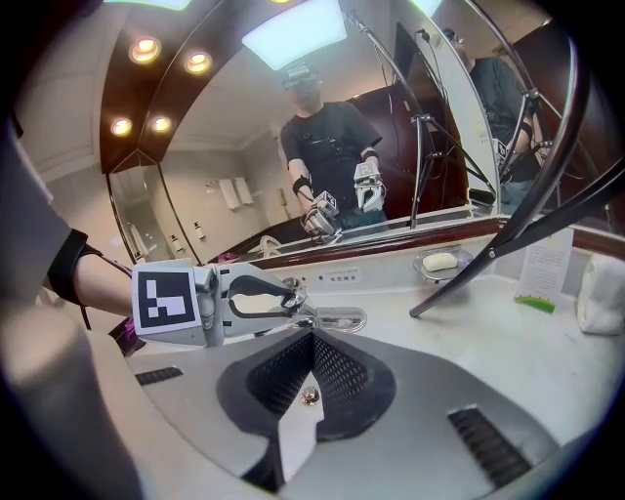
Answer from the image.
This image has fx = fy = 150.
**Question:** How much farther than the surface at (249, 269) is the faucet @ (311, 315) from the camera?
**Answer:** 10.2 centimetres

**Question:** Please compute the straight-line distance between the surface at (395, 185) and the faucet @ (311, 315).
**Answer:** 103.4 centimetres

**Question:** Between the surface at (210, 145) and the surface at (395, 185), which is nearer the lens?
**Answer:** The surface at (395, 185)

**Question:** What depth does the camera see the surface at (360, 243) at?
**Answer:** 30.6 centimetres

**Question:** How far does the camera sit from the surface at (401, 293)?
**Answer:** 29.7 centimetres

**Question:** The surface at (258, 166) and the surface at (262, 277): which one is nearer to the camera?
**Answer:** The surface at (262, 277)

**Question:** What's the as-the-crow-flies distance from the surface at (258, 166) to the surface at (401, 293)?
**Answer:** 216.9 centimetres

